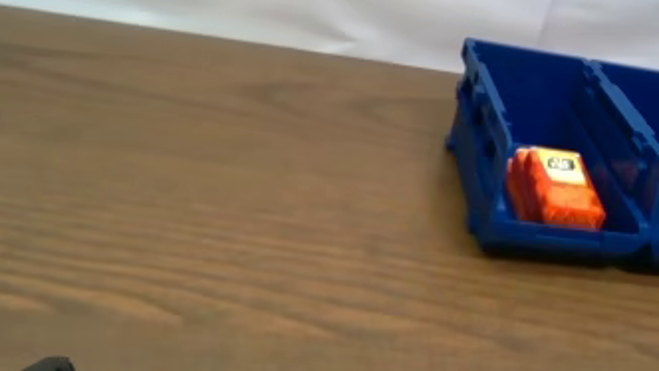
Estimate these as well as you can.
Q1. Work out how far the point at (x=322, y=296) is from the point at (x=270, y=64). In cm, please. Digits only.
A1. 29

Q2. Which is further into the scene, the point at (x=245, y=141) or the point at (x=245, y=80)?
A2. point at (x=245, y=80)

Q3. The point at (x=237, y=70) or the point at (x=322, y=296), which one's closer?
A3. point at (x=322, y=296)

Q4. Camera distance of the point at (x=517, y=322)? In cm, please. Digits only.
A4. 35

Q5. Could you estimate how far the point at (x=270, y=64) is from the camera? In cm, please. Digits only.
A5. 58

Q6. Could you estimate how far the point at (x=205, y=22) is from the camera? In cm, please. Digits only.
A6. 60

Q7. The point at (x=517, y=322) is how far from the point at (x=237, y=70)? In cm, please. Digits only.
A7. 33

